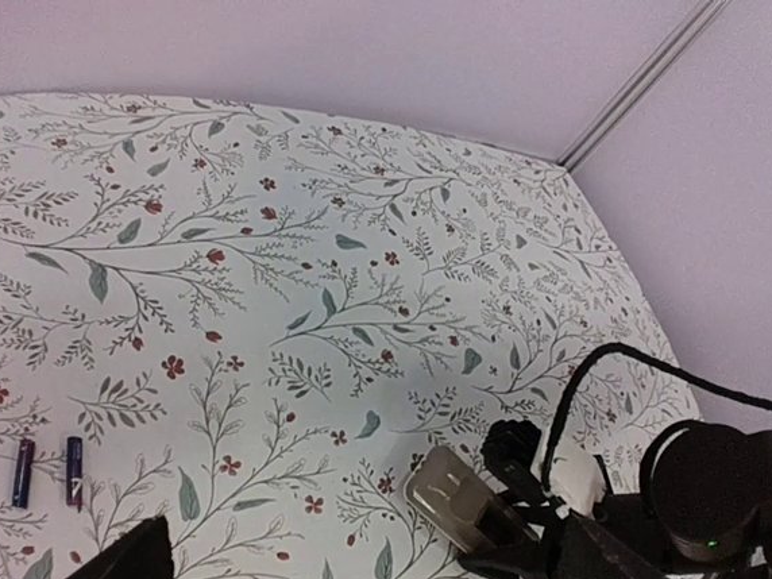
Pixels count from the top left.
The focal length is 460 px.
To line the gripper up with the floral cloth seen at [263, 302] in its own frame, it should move 0.08m to the left and 0.06m down.
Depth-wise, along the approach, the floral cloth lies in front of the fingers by 0.27m.
